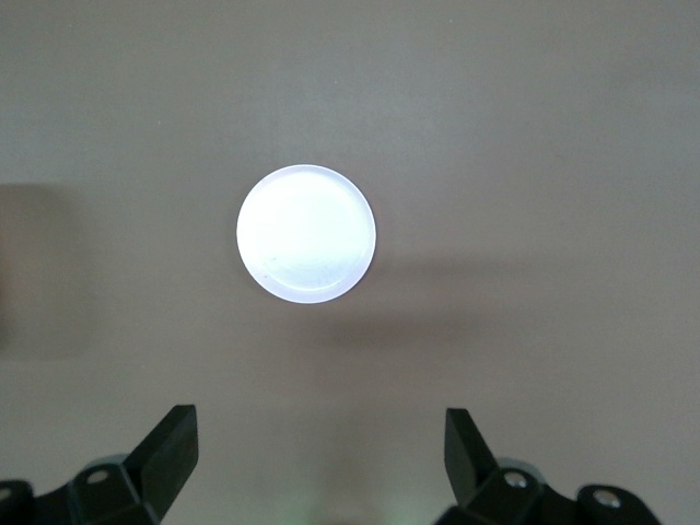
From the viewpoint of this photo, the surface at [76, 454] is 65 centimeters away.
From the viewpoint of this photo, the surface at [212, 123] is 56 centimeters away.
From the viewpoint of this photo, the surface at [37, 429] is 65 centimeters away.
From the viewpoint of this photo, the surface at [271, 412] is 62 centimeters away.
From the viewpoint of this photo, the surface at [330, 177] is 55 centimeters away.
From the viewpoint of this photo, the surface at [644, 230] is 55 centimeters away.
